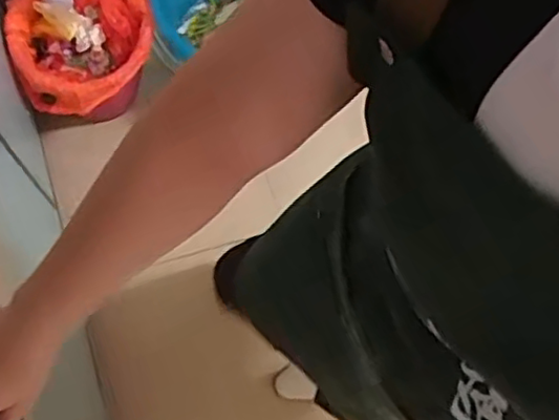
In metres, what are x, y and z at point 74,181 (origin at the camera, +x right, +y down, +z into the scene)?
(-0.485, -0.068, 1.551)

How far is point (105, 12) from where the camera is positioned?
127.6 cm

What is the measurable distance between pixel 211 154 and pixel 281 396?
102.0 centimetres

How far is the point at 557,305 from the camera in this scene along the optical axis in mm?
270

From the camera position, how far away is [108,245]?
462 millimetres

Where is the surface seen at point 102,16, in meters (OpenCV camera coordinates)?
(-0.345, -0.377, 1.276)

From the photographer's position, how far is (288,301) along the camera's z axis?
0.825m

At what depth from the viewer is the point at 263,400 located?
4.507 ft

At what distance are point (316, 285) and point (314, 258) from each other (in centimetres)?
3.2

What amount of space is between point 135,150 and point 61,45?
36.15 inches

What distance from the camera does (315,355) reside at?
0.827 meters

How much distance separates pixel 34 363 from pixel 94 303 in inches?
2.64

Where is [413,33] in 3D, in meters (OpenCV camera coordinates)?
(0.049, -0.067, 0.269)

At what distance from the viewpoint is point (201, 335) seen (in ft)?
4.359

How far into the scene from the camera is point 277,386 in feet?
4.483

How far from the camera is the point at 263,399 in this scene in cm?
137.4

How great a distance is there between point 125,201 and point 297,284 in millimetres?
407
